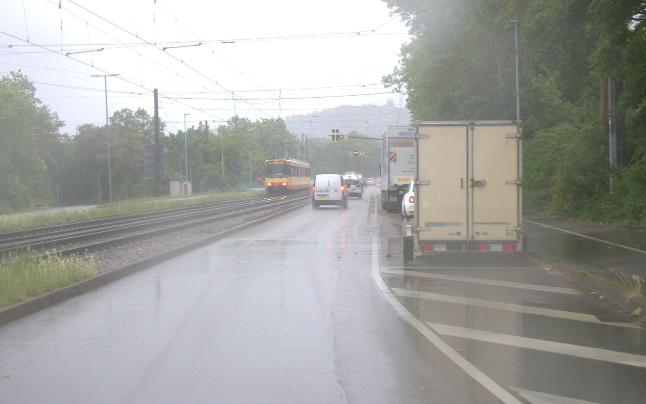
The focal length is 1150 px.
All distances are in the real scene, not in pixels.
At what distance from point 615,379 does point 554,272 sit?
9659 millimetres

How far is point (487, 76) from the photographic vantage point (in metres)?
66.7

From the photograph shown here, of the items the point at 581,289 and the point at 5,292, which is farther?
the point at 581,289

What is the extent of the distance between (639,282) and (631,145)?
2105 cm

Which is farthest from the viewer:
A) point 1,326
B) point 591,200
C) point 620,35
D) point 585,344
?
point 591,200

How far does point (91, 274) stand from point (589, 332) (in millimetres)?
7751

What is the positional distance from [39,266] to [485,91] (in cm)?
4886

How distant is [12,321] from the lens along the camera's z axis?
1215cm

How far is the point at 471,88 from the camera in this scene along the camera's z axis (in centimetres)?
6311

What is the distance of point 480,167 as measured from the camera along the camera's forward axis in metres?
20.4

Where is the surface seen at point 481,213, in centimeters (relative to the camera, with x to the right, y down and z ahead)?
(287, 28, 2050)

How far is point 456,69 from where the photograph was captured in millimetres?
63435

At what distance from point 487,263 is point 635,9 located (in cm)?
1155

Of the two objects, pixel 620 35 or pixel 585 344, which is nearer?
pixel 585 344

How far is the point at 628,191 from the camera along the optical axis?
97.4 feet

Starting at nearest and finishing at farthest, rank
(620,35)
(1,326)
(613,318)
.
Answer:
(1,326) → (613,318) → (620,35)

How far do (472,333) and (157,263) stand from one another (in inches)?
224

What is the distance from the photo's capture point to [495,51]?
64.7 metres

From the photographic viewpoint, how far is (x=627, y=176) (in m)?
29.5

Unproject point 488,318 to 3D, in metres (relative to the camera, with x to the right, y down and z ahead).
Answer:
(2.97, 2.12, 20.44)

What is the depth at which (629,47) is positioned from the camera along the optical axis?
90.7 ft

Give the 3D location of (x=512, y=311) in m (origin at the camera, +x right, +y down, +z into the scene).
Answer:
(3.40, 2.00, 20.40)

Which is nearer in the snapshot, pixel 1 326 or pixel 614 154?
pixel 1 326
